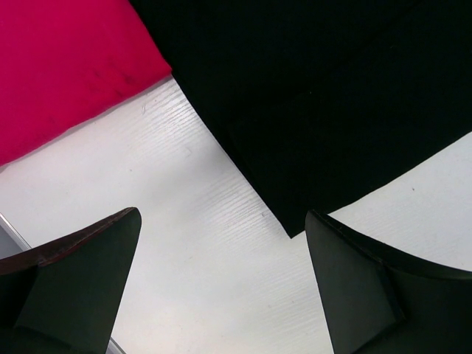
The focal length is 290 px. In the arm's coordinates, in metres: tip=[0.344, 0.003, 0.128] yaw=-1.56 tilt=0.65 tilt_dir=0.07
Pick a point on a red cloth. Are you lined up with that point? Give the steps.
Red cloth: pixel (76, 57)
Going straight down, the gripper lands at: (233, 171)
Gap right in the image ~ -0.112 m
Gap up in the image ~ 0.090 m
Image right, in the arm's axes = (cos(yaw), sin(yaw)) = (cos(-1.56), sin(-1.56)) = (0.011, -1.000)
Image up, in the arm's axes = (-sin(yaw), cos(yaw)) = (1.000, 0.011)
Move = gap right * image right + gap up * image up = -0.112 * (0.011, -1.000) + 0.090 * (1.000, 0.011) = (0.089, 0.113) m
Target = tip + move = (0.344, 0.003) + (0.089, 0.113) = (0.433, 0.116) m
Length of the move = sqrt(0.089**2 + 0.113**2) = 0.144 m
Lined up (within 0.02 m)? 0.144 >= 0.02, so no
